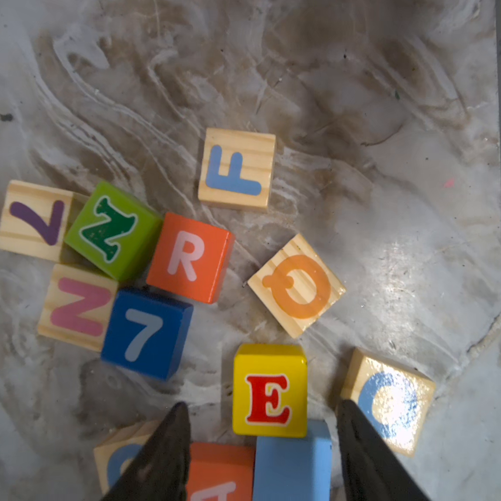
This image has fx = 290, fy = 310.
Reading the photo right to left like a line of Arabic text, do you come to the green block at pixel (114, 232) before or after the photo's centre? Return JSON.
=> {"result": "after"}
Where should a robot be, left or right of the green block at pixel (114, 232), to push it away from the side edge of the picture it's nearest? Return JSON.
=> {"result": "left"}
